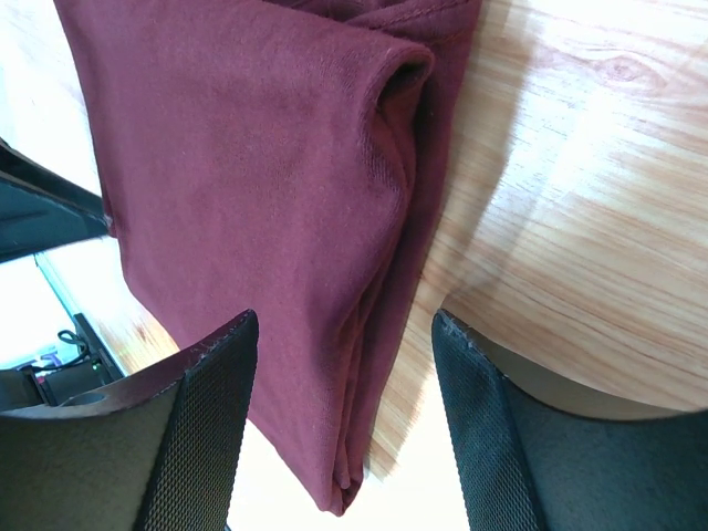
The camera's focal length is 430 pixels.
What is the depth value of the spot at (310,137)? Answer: Approximately 130 millimeters
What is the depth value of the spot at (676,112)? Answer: Approximately 89 millimeters
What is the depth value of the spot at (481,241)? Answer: Approximately 130 millimeters
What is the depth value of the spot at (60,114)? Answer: Approximately 394 millimeters
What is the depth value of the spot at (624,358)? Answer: Approximately 111 millimeters
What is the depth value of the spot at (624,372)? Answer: Approximately 111 millimeters
